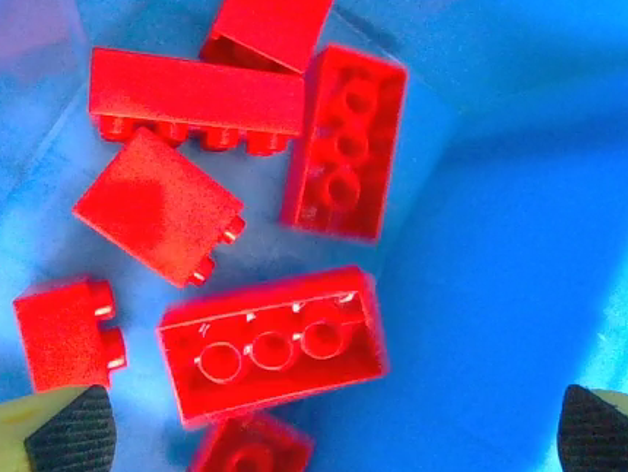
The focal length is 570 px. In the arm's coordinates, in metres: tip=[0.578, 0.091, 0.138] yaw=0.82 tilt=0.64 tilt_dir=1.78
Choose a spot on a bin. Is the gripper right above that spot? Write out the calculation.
Bin: at (586, 98)
Spot straight below the gripper: (239, 340)
Gap right in the image ≈ 0.098 m
Gap up in the image ≈ 0.069 m
Image right, in the arm's axes = (cos(yaw), sin(yaw)) = (cos(0.82), sin(0.82)) = (0.682, 0.731)
Image up, in the arm's axes = (-sin(yaw), cos(yaw)) = (-0.731, 0.682)
Move = gap right * image right + gap up * image up = 0.098 * (0.682, 0.731) + 0.069 * (-0.731, 0.682) = (0.016, 0.119) m
New position = tip + move = (0.578, 0.091) + (0.016, 0.119) = (0.594, 0.210) m
Distance to move = sqrt(0.016^2 + 0.119^2) = 0.120 m
Lined up (within 0.02 m)? 0.120 >= 0.02, so no
